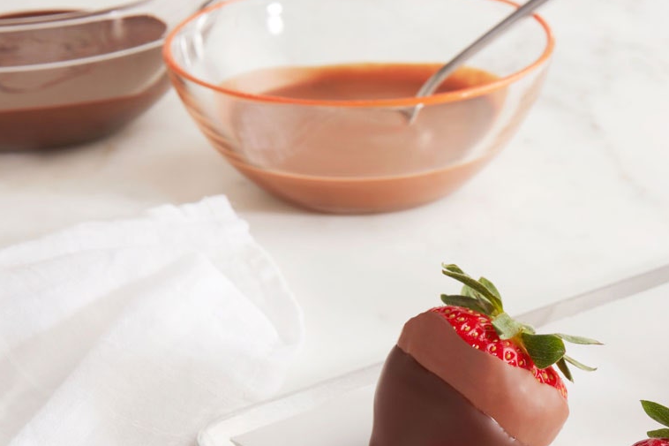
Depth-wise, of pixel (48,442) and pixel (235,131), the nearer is pixel (48,442).
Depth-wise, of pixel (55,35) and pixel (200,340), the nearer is pixel (200,340).
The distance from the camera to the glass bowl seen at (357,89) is 62.9 cm.
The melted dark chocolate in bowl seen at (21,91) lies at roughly 62.0 cm from the camera.
